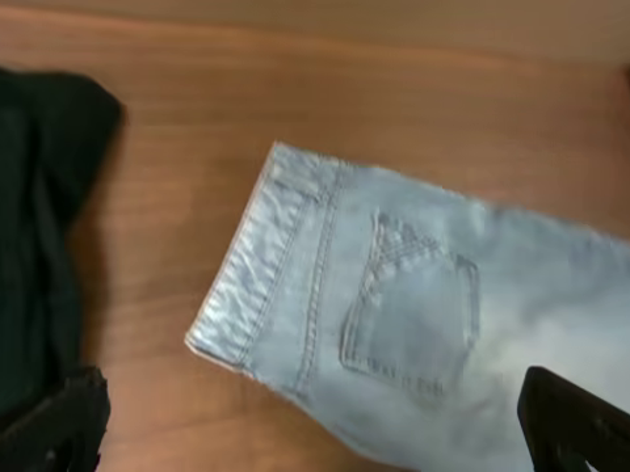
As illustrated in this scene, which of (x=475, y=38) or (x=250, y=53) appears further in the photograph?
(x=475, y=38)

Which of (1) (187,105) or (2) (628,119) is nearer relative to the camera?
(1) (187,105)

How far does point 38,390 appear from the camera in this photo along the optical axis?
236 millimetres

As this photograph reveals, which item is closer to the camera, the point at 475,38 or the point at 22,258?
the point at 22,258

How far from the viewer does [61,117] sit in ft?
0.941

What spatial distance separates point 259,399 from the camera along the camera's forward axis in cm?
32.0

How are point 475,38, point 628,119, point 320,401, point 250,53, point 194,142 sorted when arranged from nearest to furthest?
point 320,401
point 194,142
point 250,53
point 475,38
point 628,119

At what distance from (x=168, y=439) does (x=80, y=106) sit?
242 millimetres

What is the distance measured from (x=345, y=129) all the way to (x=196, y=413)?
0.274m

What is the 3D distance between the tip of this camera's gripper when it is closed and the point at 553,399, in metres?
0.049

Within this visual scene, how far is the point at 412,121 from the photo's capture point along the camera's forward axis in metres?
0.431

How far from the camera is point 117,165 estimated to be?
328 millimetres

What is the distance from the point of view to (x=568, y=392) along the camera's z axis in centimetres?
7.8

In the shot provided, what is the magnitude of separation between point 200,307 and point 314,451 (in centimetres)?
14.1

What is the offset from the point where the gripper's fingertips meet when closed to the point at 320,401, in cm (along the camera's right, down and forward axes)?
(0.5, 9.3, 23.1)

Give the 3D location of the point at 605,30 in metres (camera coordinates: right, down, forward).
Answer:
(0.331, -0.234, 0.479)

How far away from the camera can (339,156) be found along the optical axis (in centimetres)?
39.3

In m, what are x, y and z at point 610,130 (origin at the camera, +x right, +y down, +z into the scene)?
(0.374, -0.134, 0.532)

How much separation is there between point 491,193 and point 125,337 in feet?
1.203

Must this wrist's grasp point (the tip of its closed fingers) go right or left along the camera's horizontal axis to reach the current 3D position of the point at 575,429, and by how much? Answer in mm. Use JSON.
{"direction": "right", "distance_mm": 47}

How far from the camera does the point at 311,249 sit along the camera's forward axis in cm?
34.4

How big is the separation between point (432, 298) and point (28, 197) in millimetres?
307

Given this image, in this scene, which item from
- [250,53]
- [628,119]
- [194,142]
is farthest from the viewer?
[628,119]

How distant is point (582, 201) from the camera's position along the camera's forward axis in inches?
19.03

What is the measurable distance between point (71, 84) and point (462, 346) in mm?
369

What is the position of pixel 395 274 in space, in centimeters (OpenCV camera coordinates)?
(6.9, 3.3, 36.3)

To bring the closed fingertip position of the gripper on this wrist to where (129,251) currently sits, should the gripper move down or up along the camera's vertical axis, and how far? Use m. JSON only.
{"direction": "up", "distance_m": 0.023}
